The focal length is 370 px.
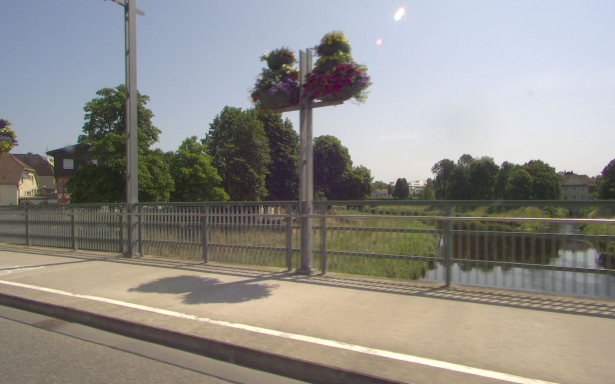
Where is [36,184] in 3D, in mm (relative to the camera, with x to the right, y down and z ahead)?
(-48106, -1294, 63944)

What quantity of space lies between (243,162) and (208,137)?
22.6 ft

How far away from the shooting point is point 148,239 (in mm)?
8813

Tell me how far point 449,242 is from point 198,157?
128 feet

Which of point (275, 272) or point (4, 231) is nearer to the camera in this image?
point (4, 231)

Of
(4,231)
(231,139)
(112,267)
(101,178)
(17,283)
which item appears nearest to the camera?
(17,283)

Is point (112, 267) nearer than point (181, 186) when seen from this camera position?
Yes

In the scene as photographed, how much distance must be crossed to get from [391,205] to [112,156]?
1224 inches

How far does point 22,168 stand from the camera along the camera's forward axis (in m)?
57.8

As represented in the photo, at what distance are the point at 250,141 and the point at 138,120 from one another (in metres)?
42.4

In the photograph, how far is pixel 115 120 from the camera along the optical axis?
33.0 meters

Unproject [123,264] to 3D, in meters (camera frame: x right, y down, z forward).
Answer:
(-4.05, 1.54, 7.95)

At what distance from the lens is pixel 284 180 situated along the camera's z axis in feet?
179

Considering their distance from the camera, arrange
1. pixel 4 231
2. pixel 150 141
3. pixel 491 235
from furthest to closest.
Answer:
pixel 150 141
pixel 4 231
pixel 491 235

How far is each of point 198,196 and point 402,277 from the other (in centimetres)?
2371

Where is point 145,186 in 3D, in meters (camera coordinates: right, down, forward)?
(-14.62, -0.50, 32.68)

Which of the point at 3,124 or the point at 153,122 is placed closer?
the point at 3,124

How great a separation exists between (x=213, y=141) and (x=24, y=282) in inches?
1731

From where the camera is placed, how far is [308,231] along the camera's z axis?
679 centimetres

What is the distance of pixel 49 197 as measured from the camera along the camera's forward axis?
55.1m

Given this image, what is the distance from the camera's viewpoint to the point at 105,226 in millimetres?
9627

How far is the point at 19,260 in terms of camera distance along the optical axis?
8.67 metres

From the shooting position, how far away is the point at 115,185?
31604mm
